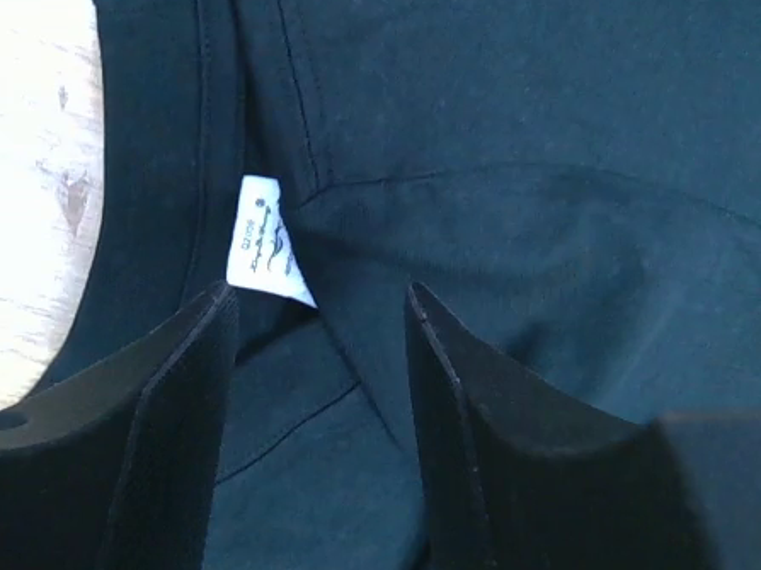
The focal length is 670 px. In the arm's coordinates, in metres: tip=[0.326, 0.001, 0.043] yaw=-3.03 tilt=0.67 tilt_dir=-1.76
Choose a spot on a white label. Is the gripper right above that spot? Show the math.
White label: at (263, 264)
Where the gripper would land: (299, 266)
Error right in the image ≈ -0.010 m
Error up in the image ≈ 0.001 m
Image right, in the arm's axes = (cos(yaw), sin(yaw)) = (cos(-3.03), sin(-3.03)) = (-0.994, -0.111)
Image up, in the arm's axes = (-sin(yaw), cos(yaw)) = (0.111, -0.994)
Move = error right * image right + error up * image up = -0.010 * (-0.994, -0.111) + 0.001 * (0.111, -0.994) = (0.010, 0.000) m
New position = tip + move = (0.326, 0.001) + (0.010, 0.000) = (0.336, 0.001) m
Distance to move = sqrt(0.010^2 + 0.000^2) = 0.010 m
Lined up (within 0.02 m)? 0.010 < 0.02, so yes
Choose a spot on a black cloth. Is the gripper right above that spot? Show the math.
Black cloth: at (547, 77)
Where the gripper would land: (299, 266)
Error right in the image ≈ 0.067 m
Error up in the image ≈ 0.047 m
Image right, in the arm's axes = (cos(yaw), sin(yaw)) = (cos(-3.03), sin(-3.03)) = (-0.994, -0.111)
Image up, in the arm's axes = (-sin(yaw), cos(yaw)) = (0.111, -0.994)
Move = error right * image right + error up * image up = 0.067 * (-0.994, -0.111) + 0.047 * (0.111, -0.994) = (-0.061, -0.054) m
New position = tip + move = (0.326, 0.001) + (-0.061, -0.054) = (0.265, -0.053) m
Distance to move = sqrt((-0.061)^2 + (-0.054)^2) = 0.081 m
Lined up (within 0.02 m)? 0.081 >= 0.02, so no
